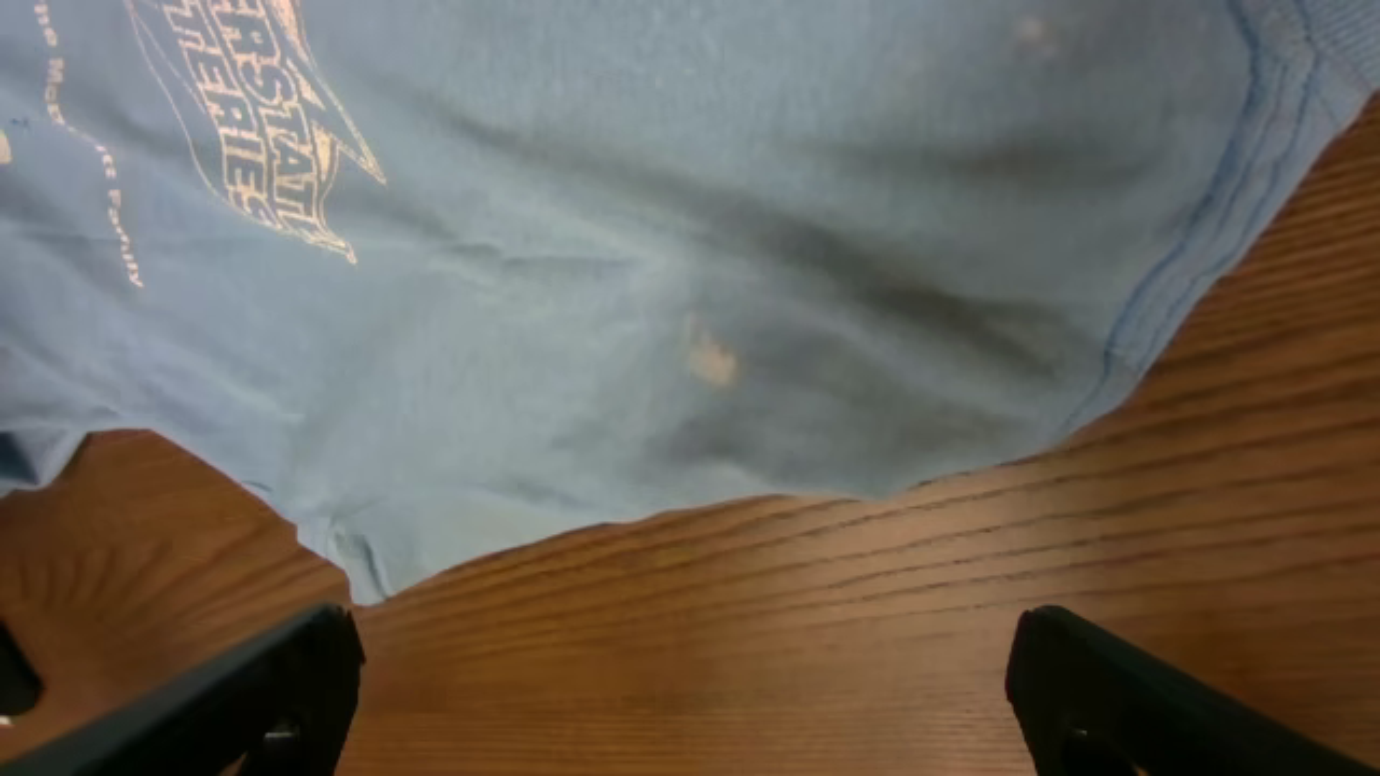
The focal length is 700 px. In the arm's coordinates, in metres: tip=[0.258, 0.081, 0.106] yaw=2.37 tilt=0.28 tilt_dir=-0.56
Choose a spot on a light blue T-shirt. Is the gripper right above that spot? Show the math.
Light blue T-shirt: pixel (533, 268)
Going straight down, the gripper lands at: (799, 323)
Gap right in the picture ≈ -0.079 m
Gap up in the picture ≈ 0.008 m
Picture right, in the arm's axes = (cos(yaw), sin(yaw)) = (cos(2.37), sin(2.37)) = (-0.717, 0.697)
Picture up, in the arm's axes = (-sin(yaw), cos(yaw)) = (-0.697, -0.717)
Move = gap right * picture right + gap up * picture up = -0.079 * (-0.717, 0.697) + 0.008 * (-0.697, -0.717) = (0.051, -0.061) m
Goal = tip + move = (0.258, 0.081) + (0.051, -0.061) = (0.309, 0.020) m
Length of the move = sqrt(0.051^2 + (-0.061)^2) = 0.080 m
Lined up (within 0.02 m)? 0.080 >= 0.02, so no
